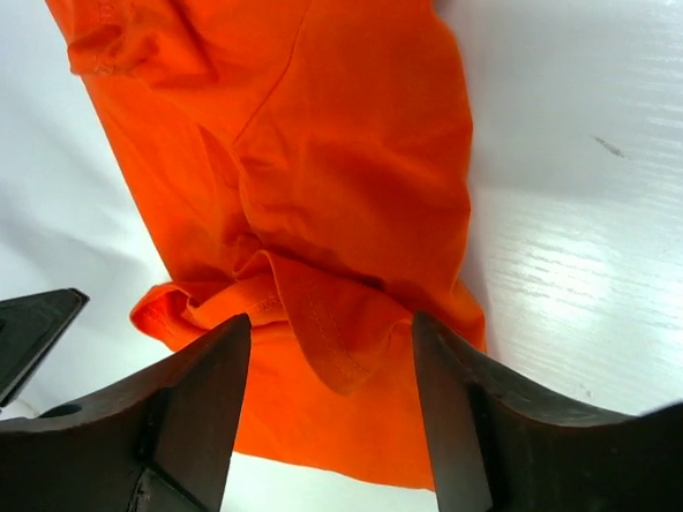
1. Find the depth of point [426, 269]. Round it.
7 in
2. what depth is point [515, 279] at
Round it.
8 in
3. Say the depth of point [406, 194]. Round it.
7 in
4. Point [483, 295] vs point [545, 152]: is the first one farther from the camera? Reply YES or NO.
YES
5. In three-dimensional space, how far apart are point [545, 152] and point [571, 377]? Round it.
4 in
